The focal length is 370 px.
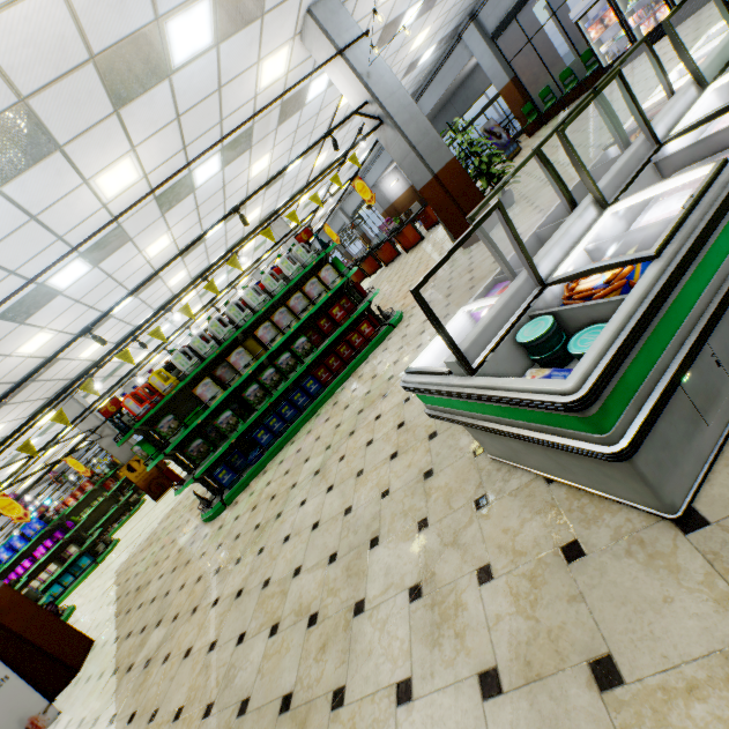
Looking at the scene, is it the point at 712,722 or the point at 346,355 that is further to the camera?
the point at 346,355

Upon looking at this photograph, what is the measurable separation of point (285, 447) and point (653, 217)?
5.61 meters

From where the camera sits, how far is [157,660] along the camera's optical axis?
367 centimetres

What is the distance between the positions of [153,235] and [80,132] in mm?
4137

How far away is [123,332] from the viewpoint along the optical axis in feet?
42.3

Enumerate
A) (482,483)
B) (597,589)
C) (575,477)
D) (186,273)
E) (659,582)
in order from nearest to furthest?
(659,582), (597,589), (575,477), (482,483), (186,273)

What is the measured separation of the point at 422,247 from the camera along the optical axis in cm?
1354

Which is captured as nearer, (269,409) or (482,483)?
(482,483)

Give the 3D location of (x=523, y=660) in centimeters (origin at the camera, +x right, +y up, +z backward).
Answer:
(61, -114, -143)

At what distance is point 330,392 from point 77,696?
5.03m

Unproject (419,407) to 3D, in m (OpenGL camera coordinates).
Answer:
(0.56, -0.43, -3.74)

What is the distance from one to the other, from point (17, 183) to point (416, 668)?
6.58 metres

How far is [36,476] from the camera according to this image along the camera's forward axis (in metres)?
23.2

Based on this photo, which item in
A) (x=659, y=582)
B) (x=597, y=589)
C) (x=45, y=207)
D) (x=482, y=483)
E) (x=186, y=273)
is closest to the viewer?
(x=659, y=582)

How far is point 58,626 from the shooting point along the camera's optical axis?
5.39 m

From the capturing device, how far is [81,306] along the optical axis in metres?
8.80

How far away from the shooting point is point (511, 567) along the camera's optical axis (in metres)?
1.75

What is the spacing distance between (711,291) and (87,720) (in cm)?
618

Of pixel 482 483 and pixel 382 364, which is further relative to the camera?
pixel 382 364

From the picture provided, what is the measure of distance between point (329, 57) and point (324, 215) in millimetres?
20447

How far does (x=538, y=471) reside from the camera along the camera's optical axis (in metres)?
2.03

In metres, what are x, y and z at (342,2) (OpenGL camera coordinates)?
(-0.42, 6.79, -6.93)

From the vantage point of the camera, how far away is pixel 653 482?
137cm
